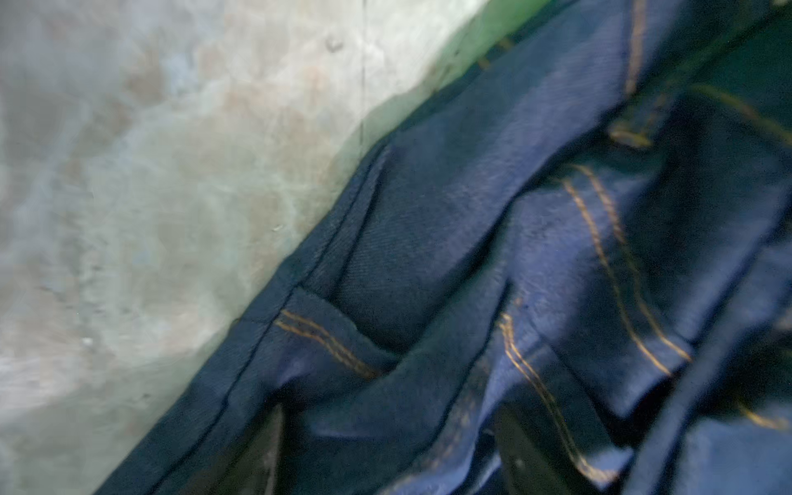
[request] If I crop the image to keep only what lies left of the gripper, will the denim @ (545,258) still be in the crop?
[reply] no
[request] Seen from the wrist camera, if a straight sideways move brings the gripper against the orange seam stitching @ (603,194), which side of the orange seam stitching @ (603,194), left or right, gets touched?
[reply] left
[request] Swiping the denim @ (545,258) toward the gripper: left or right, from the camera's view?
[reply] left
